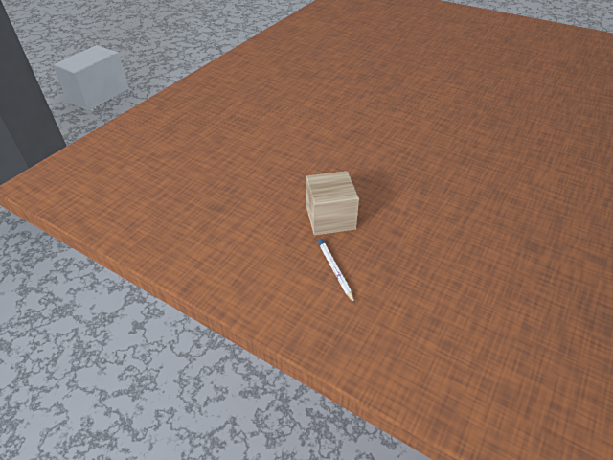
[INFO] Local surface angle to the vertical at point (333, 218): 0°
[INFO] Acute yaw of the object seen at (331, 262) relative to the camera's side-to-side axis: 69°
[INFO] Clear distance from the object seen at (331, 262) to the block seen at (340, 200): 0.4in
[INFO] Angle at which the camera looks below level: 45°
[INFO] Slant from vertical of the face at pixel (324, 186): 90°
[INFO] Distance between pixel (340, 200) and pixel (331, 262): 2.7in
